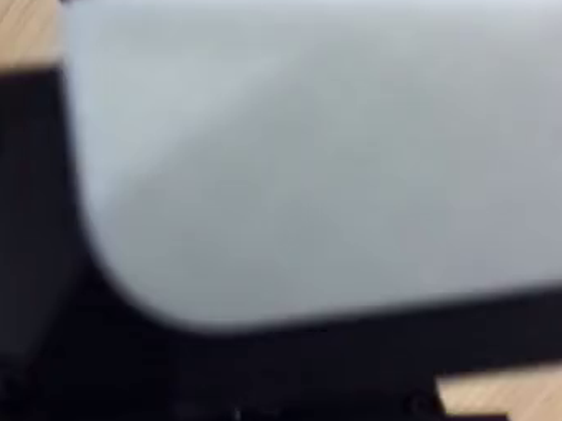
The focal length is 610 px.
How far is the spot at pixel [2, 306] from where the picture was taken? Give it in centimeters. Round it. Answer: 7
Tell me the distance from the camera to the spot at pixel [101, 377]. Give it in centimeters. Round it. Answer: 7
Determine whether the spot at pixel [5, 268] or the spot at pixel [37, 12] is closer to the camera. Answer: spot at pixel [5, 268]
Any idea how far the spot at pixel [5, 268] is from the spot at pixel [37, 12]? Give it in centimeters. Round it. Answer: 30
Under 10 centimetres from the camera, the spot at pixel [100, 397]? Return a boolean. Answer: true
From this vantage point, how far off is the spot at pixel [504, 398]? Give it in centimeters. Round it. Answer: 33
